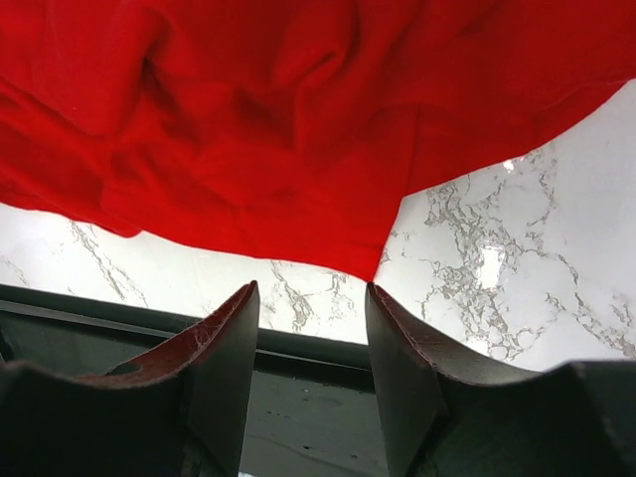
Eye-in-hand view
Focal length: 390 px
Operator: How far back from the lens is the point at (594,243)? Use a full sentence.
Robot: Along the camera's viewing axis, the point at (594,243) is 6.8 in out.
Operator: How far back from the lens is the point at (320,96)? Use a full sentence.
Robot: Along the camera's viewing axis, the point at (320,96) is 5.5 in out.
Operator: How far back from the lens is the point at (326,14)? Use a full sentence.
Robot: Along the camera's viewing axis, the point at (326,14) is 4.9 in out.
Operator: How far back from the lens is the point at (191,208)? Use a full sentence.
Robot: Along the camera's viewing axis, the point at (191,208) is 8.0 in out.
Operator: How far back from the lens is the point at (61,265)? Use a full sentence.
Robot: Along the camera's viewing axis, the point at (61,265) is 11.8 in out.
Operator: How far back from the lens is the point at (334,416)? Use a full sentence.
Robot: Along the camera's viewing axis, the point at (334,416) is 10.5 in out.
